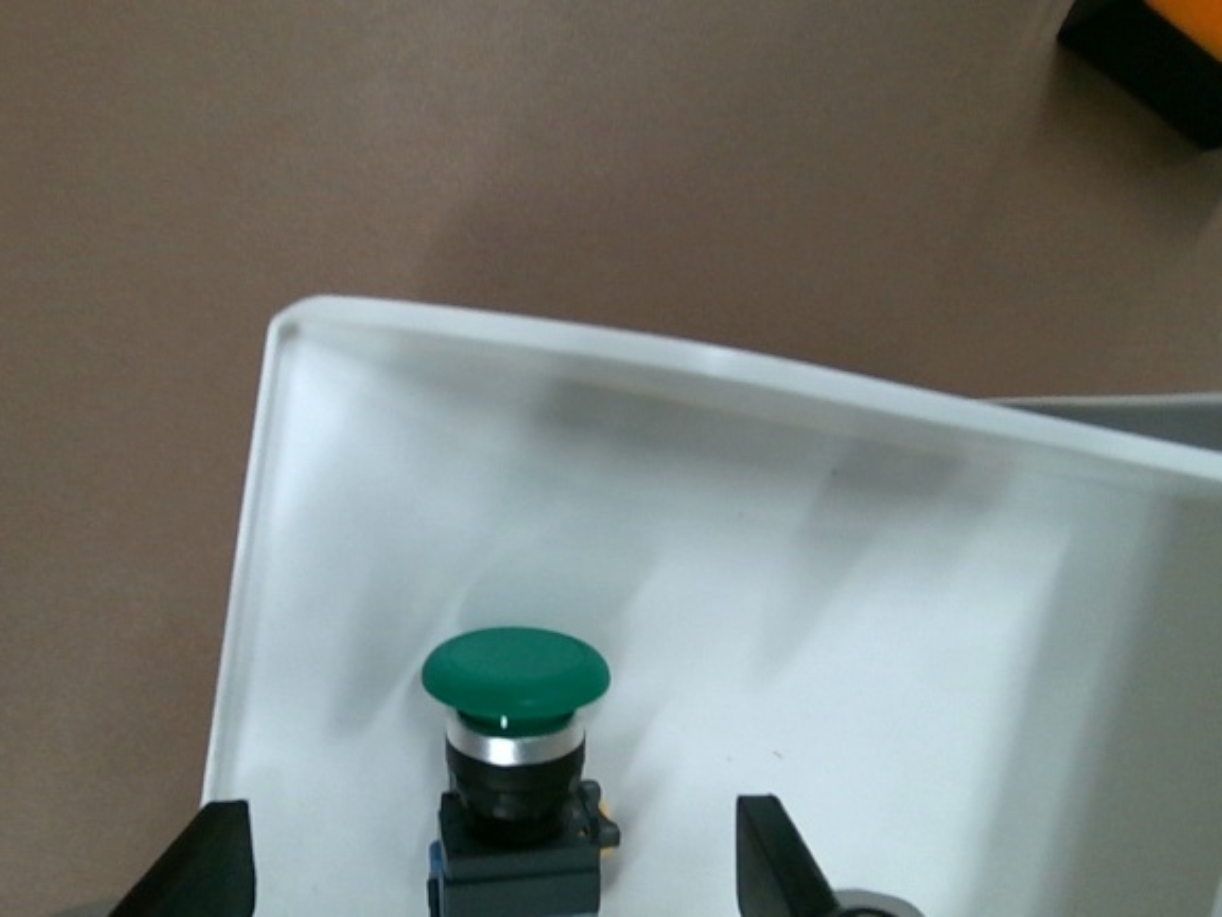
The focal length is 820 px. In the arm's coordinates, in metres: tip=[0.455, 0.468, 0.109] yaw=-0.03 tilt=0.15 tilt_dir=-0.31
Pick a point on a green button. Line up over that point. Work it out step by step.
Green button: at (516, 680)
Where the gripper would land: (490, 793)
Offset right in the picture ≈ 0.006 m
Offset up in the picture ≈ 0.024 m
Picture right, in the arm's axes = (cos(yaw), sin(yaw)) = (cos(-0.03), sin(-0.03)) = (1.000, -0.030)
Picture up, in the arm's axes = (-sin(yaw), cos(yaw)) = (0.030, 1.000)
Move = offset right × picture right + offset up × picture up = 0.006 × (1.000, -0.030) + 0.024 × (0.030, 1.000) = (0.007, 0.024) m
New position = tip + move = (0.455, 0.468) + (0.007, 0.024) = (0.462, 0.492) m
Distance to move = √(0.007² + 0.024²) = 0.025 m
Lined up to begin with (within 0.02 m)? 0.025 ≥ 0.02, so no
